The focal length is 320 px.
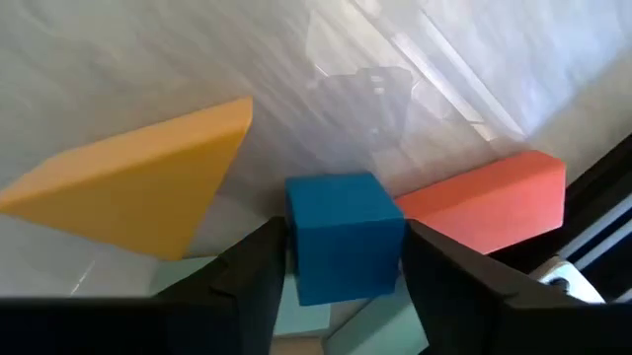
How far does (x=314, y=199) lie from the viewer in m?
0.10

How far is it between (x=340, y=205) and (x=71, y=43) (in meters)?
0.09

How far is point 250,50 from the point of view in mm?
98

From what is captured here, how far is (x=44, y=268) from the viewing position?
4.71 inches

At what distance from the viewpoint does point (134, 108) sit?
3.95 inches

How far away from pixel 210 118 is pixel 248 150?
25 mm

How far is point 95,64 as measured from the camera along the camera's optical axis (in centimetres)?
9.3

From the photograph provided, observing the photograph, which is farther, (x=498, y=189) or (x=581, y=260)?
(x=581, y=260)

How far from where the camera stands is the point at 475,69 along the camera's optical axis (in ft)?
0.36

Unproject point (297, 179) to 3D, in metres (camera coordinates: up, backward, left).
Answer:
(-0.001, -0.117, 0.006)

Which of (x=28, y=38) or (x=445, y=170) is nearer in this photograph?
(x=28, y=38)

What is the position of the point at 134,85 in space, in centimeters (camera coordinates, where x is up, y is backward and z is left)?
(2.8, -9.7, 5.5)

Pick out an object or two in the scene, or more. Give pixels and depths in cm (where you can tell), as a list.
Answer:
- cube (344, 246): 9.1 cm
- bar (486, 201): 11.7 cm
- wedge-like block (133, 201)

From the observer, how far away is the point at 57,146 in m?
0.10

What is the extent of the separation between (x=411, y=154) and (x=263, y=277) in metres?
0.08

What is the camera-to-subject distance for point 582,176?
138 millimetres

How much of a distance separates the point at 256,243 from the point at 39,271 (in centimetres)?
9.8

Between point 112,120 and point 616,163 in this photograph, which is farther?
point 616,163
